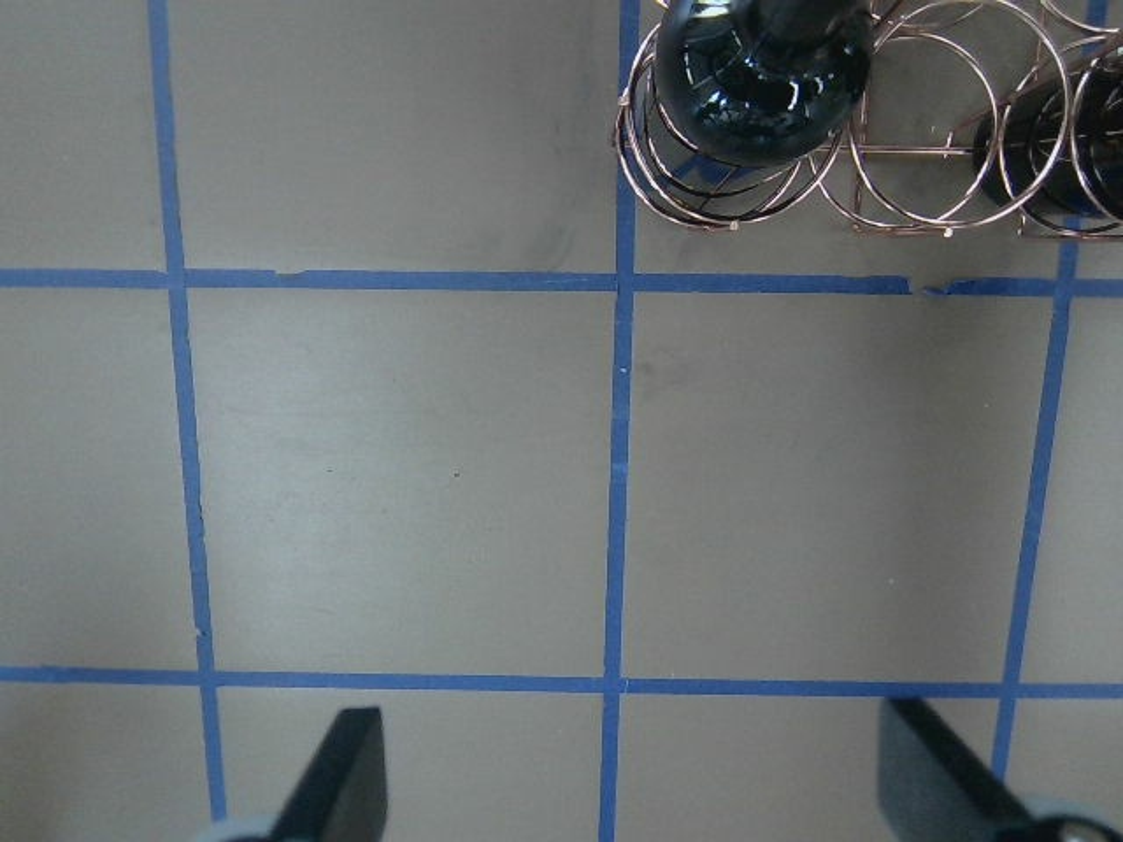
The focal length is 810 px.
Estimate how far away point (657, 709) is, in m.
0.49
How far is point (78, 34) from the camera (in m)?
0.42
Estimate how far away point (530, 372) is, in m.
0.45
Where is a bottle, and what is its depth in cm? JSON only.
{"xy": [758, 78], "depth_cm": 25.0}
